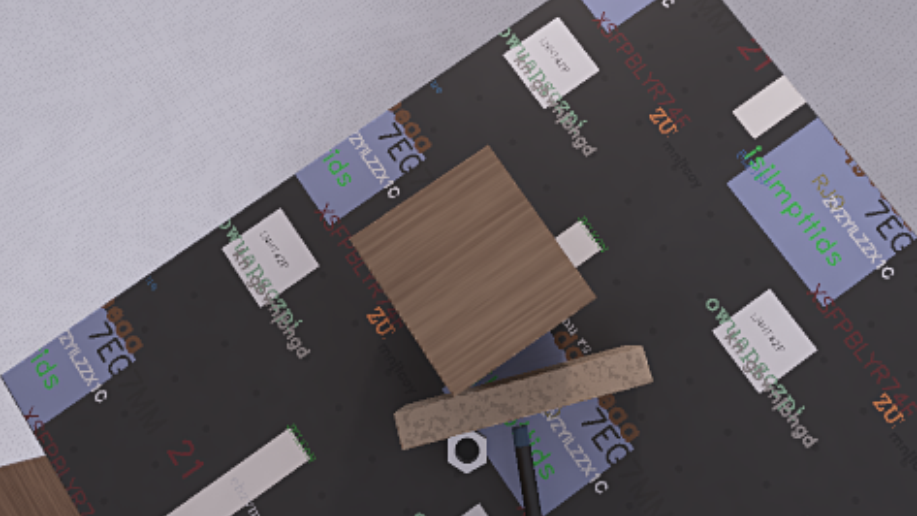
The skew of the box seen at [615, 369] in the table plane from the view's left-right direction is 15 degrees.
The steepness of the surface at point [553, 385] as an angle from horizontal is 0 degrees.
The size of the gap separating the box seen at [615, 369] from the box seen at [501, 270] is 0.7 cm.
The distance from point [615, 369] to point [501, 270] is 14.7 cm.
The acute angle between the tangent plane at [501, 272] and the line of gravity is 90 degrees.
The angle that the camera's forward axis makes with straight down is 7 degrees.
